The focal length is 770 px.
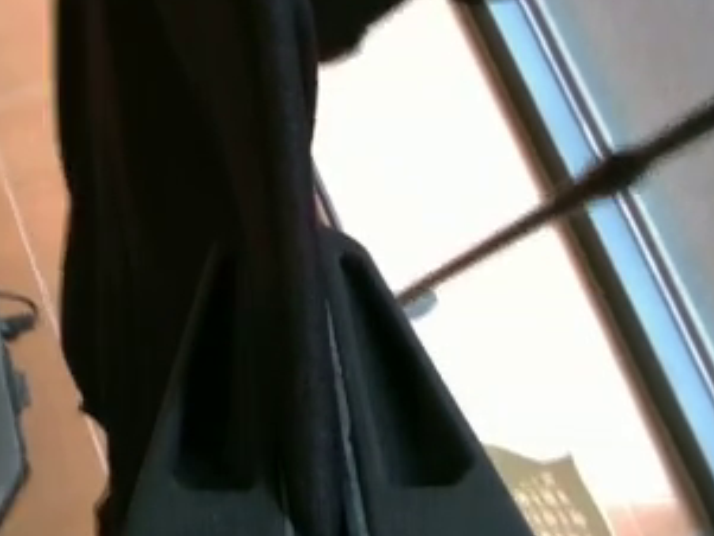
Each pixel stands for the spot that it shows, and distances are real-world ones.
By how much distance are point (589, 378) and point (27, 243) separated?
0.997 meters

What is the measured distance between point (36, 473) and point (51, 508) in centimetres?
6.1

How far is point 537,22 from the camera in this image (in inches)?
58.81

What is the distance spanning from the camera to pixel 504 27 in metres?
1.468

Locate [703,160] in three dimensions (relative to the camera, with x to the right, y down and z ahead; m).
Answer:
(0.588, -0.186, 1.440)

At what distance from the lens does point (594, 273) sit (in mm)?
1489

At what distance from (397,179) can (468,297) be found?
24.5cm

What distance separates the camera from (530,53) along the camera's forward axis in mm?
1469

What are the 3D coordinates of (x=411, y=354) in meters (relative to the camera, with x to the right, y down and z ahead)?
(0.007, 0.013, 0.113)

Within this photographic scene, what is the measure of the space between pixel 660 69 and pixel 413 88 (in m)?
0.417

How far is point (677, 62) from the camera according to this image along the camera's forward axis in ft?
4.590

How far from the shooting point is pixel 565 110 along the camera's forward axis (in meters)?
1.468

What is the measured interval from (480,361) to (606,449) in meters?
0.269

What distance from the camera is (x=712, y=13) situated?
1.306 metres

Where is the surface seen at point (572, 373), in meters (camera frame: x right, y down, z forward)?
(0.371, 0.187, 1.425)

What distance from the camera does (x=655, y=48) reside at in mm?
1419

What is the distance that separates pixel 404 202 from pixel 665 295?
0.504 meters

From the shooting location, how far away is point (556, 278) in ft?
4.791
